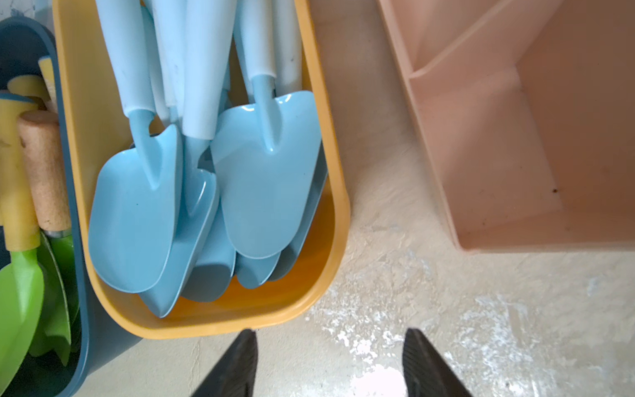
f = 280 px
The range from the camera to point (271, 176) is 169 mm.
The camera sees point (191, 240) at a depth of 174 mm.
Comparing the yellow box at (212, 326) with point (569, 72), the object at greater depth is the yellow box at (212, 326).
Measured from the camera, the farther of point (448, 362) and point (267, 335) is point (267, 335).
The distance from the camera to point (439, 118) is 167 mm.
